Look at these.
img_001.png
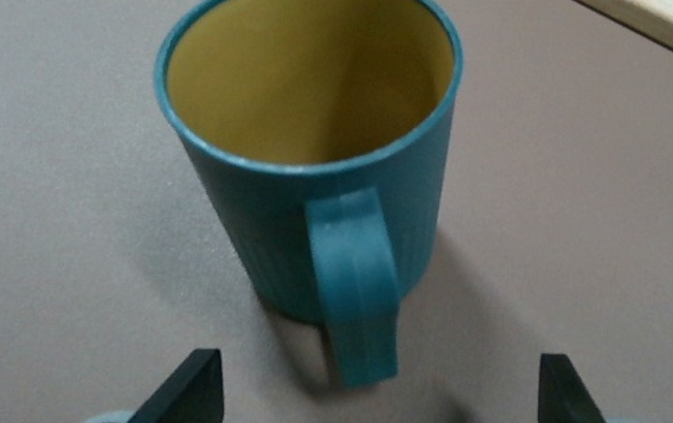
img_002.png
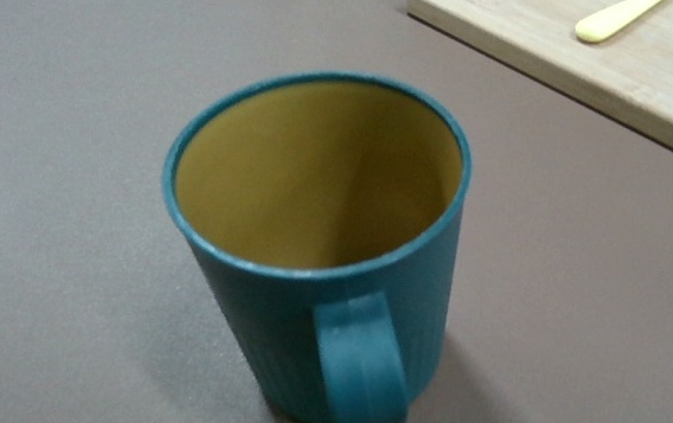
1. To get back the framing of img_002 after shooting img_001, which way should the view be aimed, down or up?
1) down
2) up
2) up
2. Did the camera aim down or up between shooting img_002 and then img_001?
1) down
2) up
1) down
